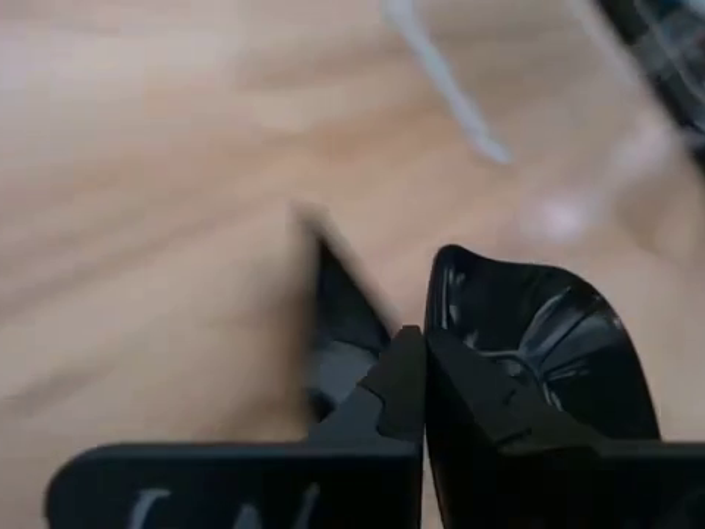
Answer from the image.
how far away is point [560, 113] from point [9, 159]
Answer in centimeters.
Roughly 34.8 centimeters in a straight line.

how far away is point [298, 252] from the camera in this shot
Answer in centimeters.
19.1 centimeters from the camera.

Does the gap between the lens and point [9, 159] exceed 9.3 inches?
No.

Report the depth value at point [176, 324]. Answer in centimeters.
15.7 centimeters, roughly.

